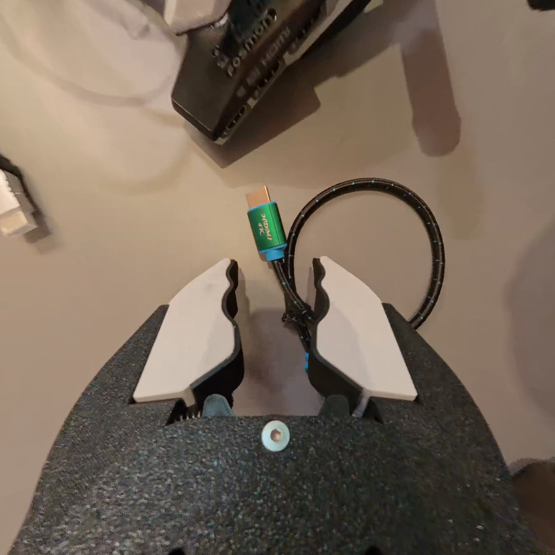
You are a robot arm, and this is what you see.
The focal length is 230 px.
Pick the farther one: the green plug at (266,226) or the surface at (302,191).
The more distant is the surface at (302,191).

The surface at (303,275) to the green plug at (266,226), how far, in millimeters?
I'd say 46 millimetres.

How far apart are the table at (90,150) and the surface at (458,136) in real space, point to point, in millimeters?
approx 257 millimetres

